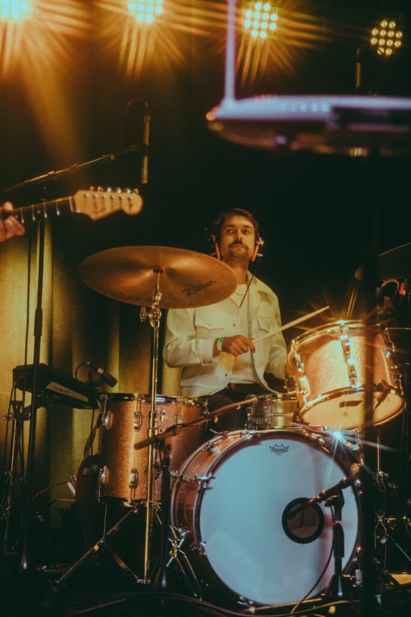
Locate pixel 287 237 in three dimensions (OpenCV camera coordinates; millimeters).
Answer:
(652, -559, 4691)

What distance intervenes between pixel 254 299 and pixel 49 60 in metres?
2.35

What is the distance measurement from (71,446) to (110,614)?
6.71 feet

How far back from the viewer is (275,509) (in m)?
2.73

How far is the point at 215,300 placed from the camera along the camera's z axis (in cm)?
326

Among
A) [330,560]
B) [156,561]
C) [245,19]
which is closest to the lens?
[330,560]

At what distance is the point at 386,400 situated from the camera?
289cm

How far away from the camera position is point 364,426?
1.43 metres

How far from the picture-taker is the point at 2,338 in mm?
4219

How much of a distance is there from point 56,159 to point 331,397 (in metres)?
2.94

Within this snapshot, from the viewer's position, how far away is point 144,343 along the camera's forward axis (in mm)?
4633

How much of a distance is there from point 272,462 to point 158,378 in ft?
6.20

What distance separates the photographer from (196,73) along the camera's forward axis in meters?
4.64

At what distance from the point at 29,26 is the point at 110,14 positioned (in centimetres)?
60

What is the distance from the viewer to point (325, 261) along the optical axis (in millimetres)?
4645

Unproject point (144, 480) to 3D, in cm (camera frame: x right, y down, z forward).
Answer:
(-32, 89, 305)

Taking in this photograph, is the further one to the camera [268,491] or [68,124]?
[68,124]

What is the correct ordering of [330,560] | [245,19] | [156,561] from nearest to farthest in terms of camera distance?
[330,560] → [156,561] → [245,19]

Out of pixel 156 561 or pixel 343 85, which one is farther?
pixel 343 85

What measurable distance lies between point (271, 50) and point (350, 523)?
3401 millimetres

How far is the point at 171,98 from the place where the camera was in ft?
15.4

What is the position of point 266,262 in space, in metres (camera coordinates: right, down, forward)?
(0.49, -0.37, 4.72)

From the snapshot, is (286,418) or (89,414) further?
(89,414)
